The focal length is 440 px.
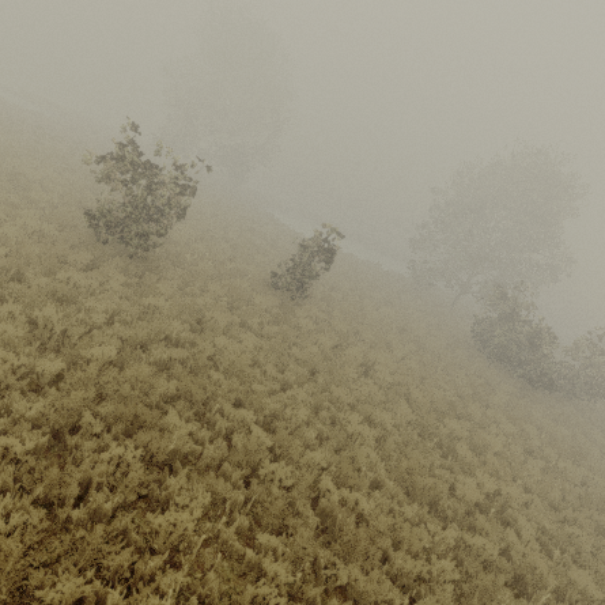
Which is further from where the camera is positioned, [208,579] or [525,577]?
[525,577]

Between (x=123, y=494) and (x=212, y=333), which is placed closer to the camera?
(x=123, y=494)

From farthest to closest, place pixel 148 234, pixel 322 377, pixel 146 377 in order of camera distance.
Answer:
pixel 148 234 > pixel 322 377 > pixel 146 377

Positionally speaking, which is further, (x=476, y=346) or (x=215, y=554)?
(x=476, y=346)

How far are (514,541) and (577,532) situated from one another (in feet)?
7.87

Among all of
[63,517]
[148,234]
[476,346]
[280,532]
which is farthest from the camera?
[476,346]

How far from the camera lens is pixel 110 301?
10125 mm

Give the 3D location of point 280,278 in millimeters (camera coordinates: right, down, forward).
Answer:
(-860, -1028, 17132)

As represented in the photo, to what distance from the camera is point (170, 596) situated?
16.3 feet

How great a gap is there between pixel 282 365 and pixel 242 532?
5.40 metres

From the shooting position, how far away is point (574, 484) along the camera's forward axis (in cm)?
1363

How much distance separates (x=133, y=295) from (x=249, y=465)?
5826 mm

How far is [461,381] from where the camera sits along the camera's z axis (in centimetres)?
1790

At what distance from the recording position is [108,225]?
12.1m

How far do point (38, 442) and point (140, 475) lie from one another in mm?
1419

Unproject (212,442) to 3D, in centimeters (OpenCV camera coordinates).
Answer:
(-158, 242, 790)

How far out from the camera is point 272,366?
10.6 meters

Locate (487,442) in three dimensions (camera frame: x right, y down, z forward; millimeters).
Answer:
(5050, 3759, 12363)

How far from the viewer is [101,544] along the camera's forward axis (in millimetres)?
4875

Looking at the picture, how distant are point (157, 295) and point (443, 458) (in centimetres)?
827
